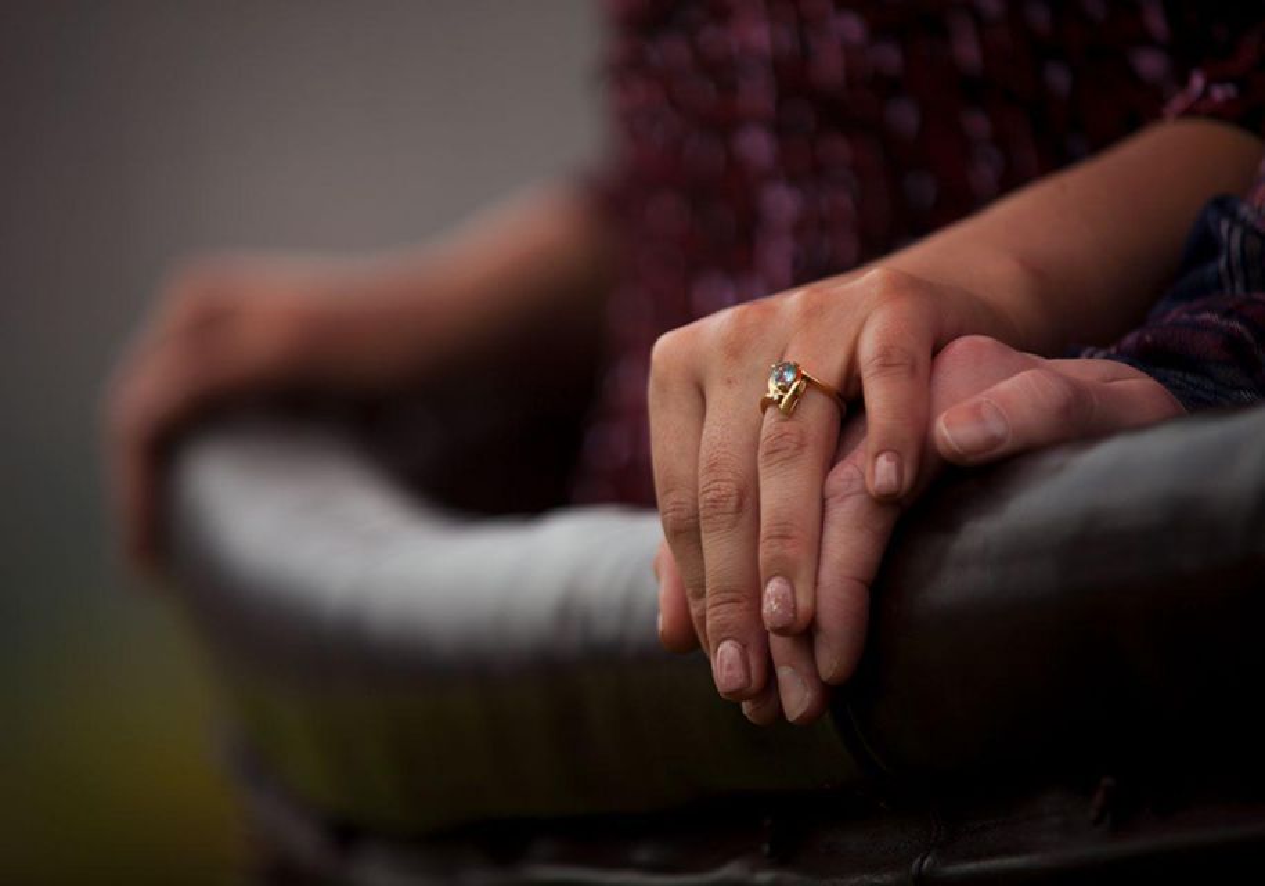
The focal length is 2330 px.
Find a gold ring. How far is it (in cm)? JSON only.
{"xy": [793, 388], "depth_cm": 56.4}
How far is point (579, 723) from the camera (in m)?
0.680
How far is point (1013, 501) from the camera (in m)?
0.530
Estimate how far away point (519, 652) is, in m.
0.712
